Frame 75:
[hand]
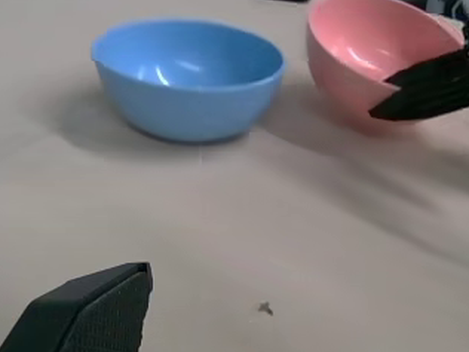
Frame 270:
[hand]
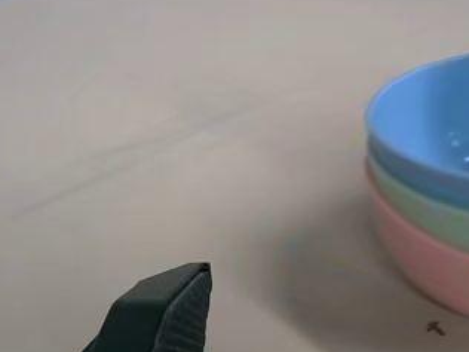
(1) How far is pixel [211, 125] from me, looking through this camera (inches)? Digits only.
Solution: 17.2
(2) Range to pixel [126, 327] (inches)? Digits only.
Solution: 2.9
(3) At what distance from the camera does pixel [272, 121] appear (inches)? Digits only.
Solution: 17.2
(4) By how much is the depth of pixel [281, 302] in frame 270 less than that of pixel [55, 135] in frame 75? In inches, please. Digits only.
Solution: 6.5
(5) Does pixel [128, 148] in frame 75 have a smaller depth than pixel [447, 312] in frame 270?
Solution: No
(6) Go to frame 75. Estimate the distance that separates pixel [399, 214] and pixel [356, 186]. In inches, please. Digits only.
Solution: 1.5
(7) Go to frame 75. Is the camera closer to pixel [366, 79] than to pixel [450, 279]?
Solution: No
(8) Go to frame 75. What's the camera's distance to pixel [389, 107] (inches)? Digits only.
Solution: 16.7
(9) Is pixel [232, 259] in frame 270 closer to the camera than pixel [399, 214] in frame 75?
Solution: Yes
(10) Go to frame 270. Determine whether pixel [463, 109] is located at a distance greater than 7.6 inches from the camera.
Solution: Yes
